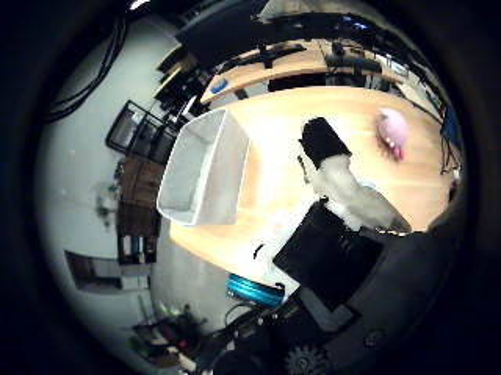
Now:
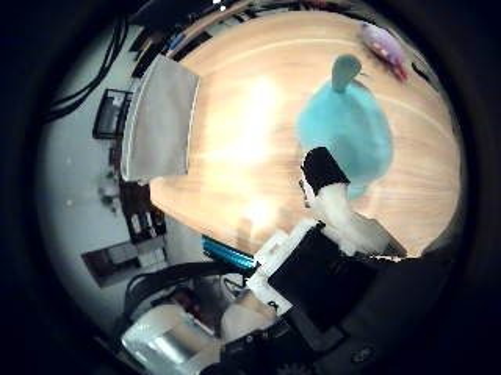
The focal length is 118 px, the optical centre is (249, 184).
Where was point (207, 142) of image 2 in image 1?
[260, 202]
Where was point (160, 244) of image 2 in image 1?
[146, 272]
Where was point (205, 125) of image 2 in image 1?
[258, 187]
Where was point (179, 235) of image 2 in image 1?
[170, 267]
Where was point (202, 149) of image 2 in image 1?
[254, 206]
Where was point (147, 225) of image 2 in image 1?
[138, 250]
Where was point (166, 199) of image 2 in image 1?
[196, 240]
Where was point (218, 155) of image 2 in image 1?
[271, 214]
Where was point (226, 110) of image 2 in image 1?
[279, 180]
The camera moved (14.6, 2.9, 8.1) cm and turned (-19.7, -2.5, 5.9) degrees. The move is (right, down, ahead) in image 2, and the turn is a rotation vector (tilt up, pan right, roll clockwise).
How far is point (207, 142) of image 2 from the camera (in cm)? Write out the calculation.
In image 1: (260, 202)
Lens distortion: small
Without the rotation = (260, 202) rotated by (19.7, 2.5, -5.9) degrees = (265, 160)
Parallax in x = 265 − 207 = 58 px
Pixels from centre = 265 − 249 = 16 px
Depth = (focal length × move right − pixels from centre × move ahead) / parallax = (118 × 14.6 − 16 × 8.1) / 58 = (1722.8 − 129.6) / 58 = 1593.2 / 58 = 27.5 cm
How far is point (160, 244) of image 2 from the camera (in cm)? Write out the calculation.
In image 1: (146, 272)
Lens distortion: too large to triangulate
Depth by eye ≈ 216.5 cm
